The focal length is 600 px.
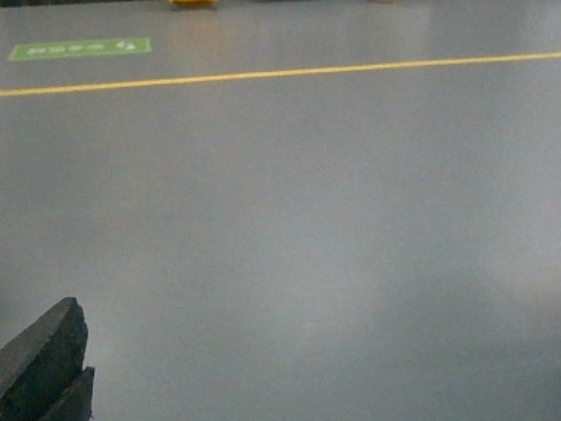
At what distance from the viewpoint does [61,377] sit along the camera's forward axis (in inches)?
3.61

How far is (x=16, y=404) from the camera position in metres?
0.078

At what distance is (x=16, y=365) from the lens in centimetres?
8.0

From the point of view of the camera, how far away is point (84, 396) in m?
0.105

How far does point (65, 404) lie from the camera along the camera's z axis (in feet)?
0.302

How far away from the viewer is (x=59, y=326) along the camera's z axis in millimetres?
88
